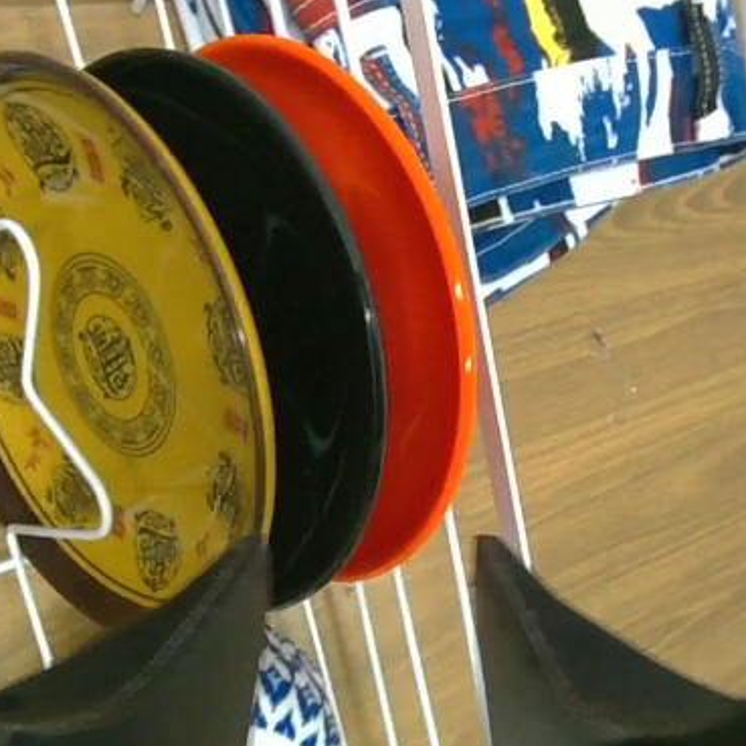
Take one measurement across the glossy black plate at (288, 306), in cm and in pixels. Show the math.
Physical span: about 11.4 cm
Opposite edges: (189, 55), (356, 545)
Apparent span = sqrt((356 - 189)^2 + (545 - 55)^2) = 518 px
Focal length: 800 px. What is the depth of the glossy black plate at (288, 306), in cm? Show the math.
Depth = focal length * physical span / apparent span = 800 * 11.4 / 518 = 17.6 cm
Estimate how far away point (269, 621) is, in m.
0.316
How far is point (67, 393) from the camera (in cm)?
20.0
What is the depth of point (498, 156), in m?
0.300
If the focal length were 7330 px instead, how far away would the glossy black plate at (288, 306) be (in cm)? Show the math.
Depth = focal length * physical span / apparent span = 7330 * 11.4 / 518 = 161.3 cm
